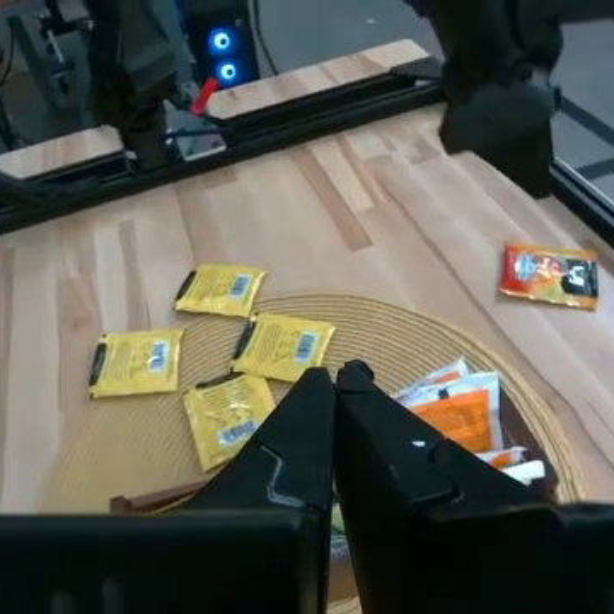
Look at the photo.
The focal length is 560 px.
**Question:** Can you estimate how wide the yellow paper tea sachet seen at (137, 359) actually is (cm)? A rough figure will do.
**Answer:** 7 centimeters

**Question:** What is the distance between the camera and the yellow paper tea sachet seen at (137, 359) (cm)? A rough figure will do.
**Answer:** 47 centimeters

